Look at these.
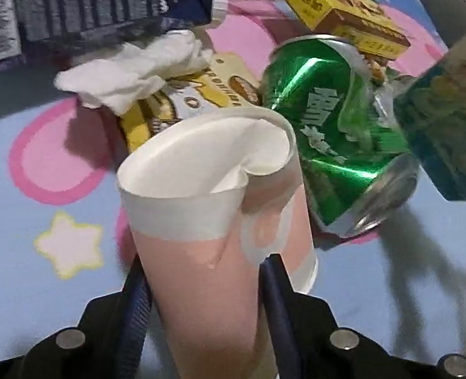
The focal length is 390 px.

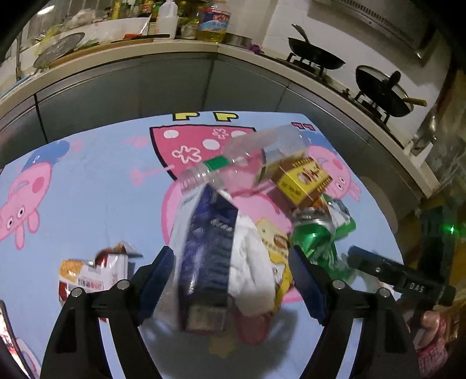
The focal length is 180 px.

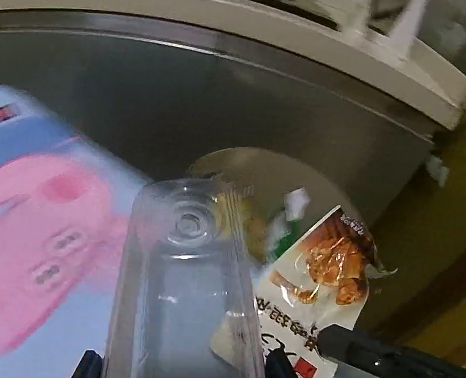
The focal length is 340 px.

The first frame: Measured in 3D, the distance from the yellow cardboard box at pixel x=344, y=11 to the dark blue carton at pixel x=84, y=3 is 157 mm.
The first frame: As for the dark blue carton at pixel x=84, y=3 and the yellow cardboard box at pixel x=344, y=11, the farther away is the yellow cardboard box.
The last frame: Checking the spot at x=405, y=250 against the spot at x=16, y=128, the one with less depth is the spot at x=16, y=128.
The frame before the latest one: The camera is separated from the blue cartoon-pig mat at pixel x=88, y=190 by 181 mm.
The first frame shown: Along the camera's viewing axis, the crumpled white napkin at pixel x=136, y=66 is 134 mm out.
